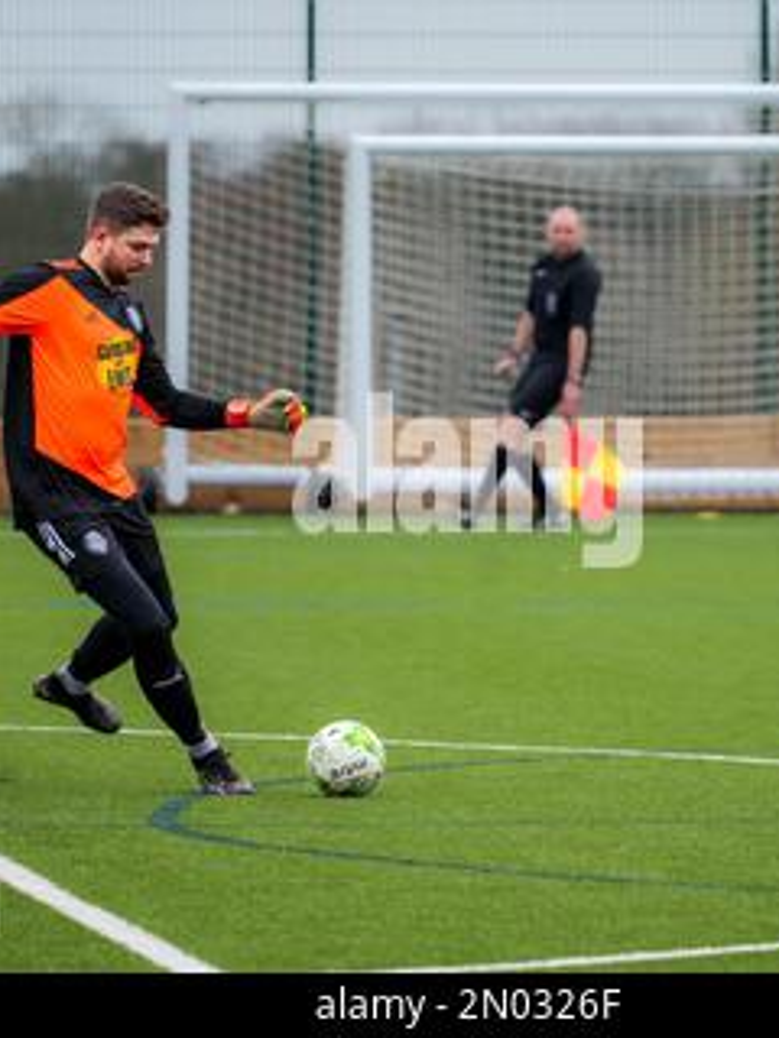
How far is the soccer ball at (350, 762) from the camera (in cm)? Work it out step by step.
Edges: (305, 758), (386, 758)
Actual span ≈ 24.2 cm
Apparent span = 386 - 305 = 81 px
Focal length ≈ 6040 px
Distance = focal length * actual span / apparent span = 6040 * 24.2 / 81 = 1804.5 cm
